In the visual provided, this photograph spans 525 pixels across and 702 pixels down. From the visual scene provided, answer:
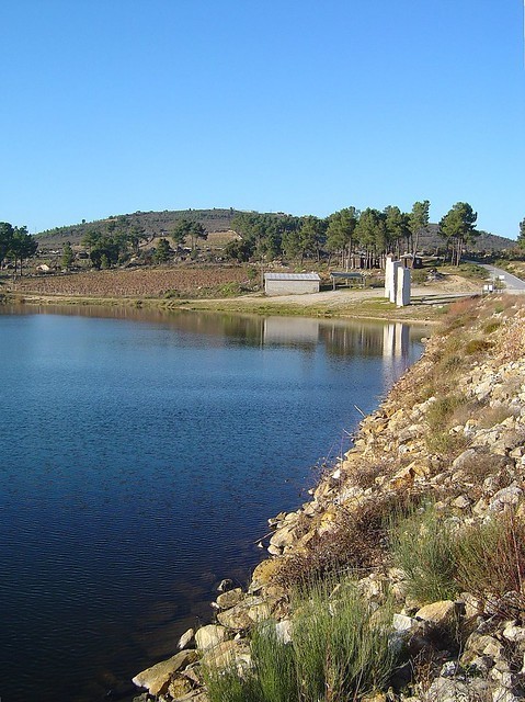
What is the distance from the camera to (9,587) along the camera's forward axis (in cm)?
1163

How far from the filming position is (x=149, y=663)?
9.43 meters

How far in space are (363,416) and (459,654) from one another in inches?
777

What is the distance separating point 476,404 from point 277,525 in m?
5.60

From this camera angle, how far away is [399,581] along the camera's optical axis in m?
8.41

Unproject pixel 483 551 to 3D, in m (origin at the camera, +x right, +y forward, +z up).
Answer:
(2.29, 7.54, -2.07)

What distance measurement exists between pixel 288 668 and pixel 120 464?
43.8 feet

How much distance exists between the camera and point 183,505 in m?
15.6

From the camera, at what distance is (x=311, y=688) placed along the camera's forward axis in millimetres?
5836

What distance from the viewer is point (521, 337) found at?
73.5ft

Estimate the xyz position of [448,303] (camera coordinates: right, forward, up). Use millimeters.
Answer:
(19069, 74562, 4879)

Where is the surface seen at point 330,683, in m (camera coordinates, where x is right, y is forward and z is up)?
(0.54, 5.80, -2.65)

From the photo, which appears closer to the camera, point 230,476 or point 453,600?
point 453,600

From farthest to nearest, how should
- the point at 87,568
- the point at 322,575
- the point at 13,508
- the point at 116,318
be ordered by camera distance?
the point at 116,318
the point at 13,508
the point at 87,568
the point at 322,575

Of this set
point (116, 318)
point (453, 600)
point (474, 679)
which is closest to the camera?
point (474, 679)

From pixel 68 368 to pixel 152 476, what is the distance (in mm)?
21251

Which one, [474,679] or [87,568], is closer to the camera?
[474,679]

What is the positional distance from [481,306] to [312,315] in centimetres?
3271

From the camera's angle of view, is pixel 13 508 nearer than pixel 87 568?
No

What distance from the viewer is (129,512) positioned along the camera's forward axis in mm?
15070

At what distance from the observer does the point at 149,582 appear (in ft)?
38.9

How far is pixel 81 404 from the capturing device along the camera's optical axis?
2720cm

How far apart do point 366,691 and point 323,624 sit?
0.61 m
